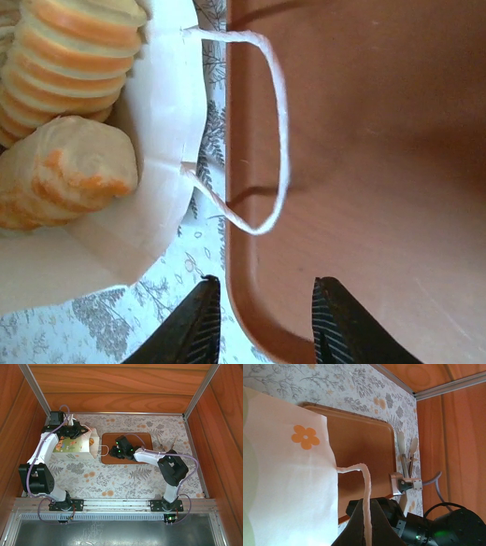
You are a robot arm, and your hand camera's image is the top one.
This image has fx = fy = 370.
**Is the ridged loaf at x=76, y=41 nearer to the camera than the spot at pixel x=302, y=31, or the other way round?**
spot at pixel x=302, y=31

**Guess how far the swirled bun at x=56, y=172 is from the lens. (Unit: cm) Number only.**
20.0

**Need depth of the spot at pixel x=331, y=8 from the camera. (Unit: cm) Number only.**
14.8

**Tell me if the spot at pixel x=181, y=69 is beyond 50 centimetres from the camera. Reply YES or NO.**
NO

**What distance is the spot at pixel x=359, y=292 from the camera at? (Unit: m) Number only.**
0.148

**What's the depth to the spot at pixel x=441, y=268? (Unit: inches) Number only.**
5.0

